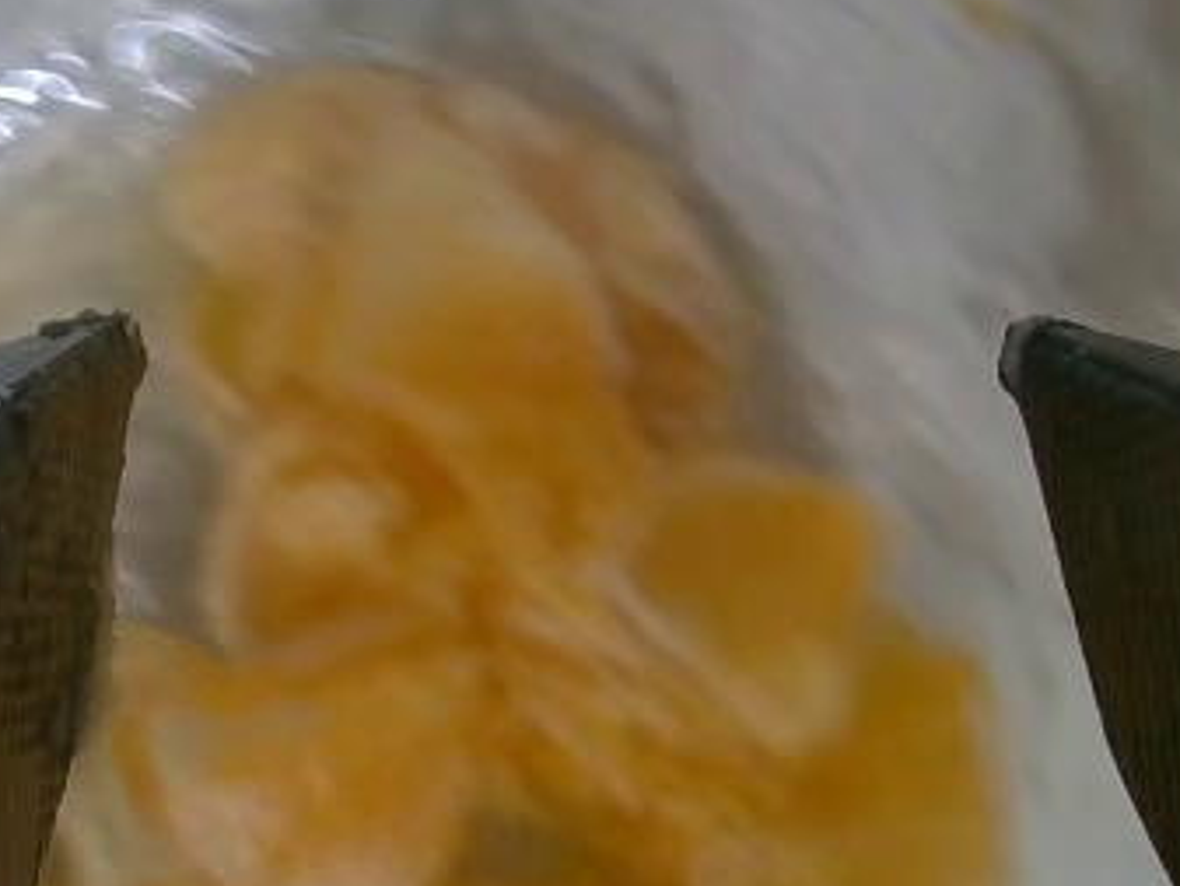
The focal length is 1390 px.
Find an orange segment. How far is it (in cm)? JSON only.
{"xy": [747, 583], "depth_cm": 12.8}
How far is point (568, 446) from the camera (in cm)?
13.4
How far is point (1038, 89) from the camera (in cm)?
14.7
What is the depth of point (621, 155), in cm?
15.5
